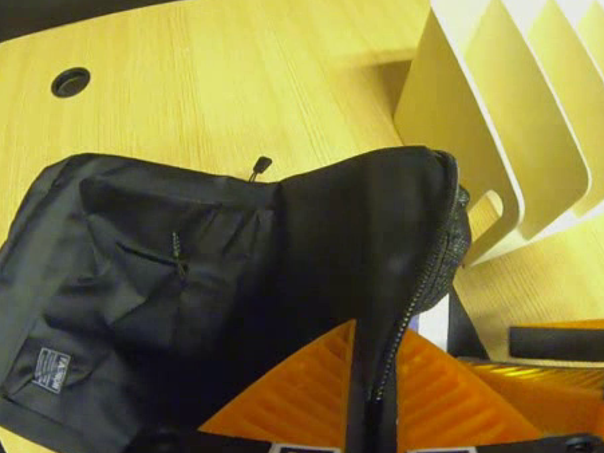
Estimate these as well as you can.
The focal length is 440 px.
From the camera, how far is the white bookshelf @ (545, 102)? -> 32.5 cm
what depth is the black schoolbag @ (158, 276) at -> 33.2 cm
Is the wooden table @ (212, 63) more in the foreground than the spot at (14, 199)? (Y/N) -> N
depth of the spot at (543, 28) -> 37.0 cm
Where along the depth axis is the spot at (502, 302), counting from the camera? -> 40.0 cm
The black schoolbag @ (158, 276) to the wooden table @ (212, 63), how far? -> 33.0 cm
